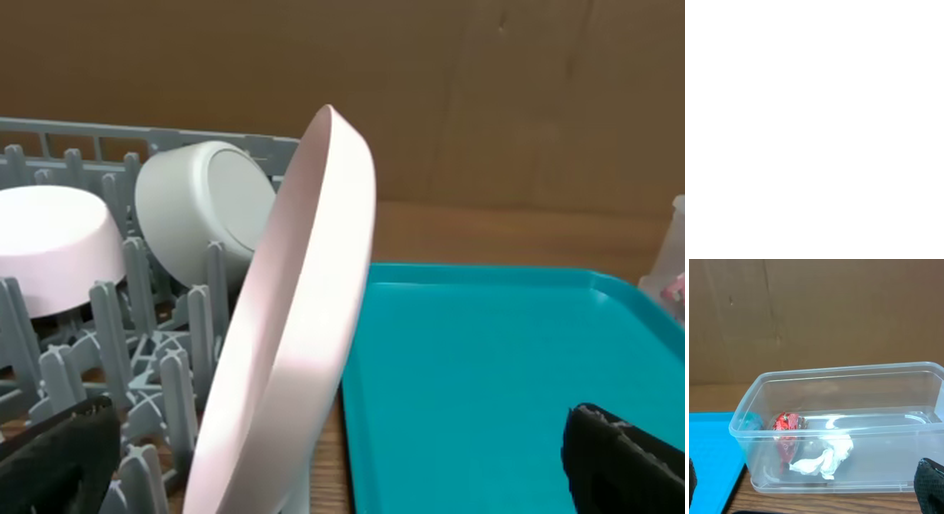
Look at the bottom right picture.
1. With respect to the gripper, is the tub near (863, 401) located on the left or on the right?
right
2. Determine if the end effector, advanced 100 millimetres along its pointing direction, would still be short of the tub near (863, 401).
Yes
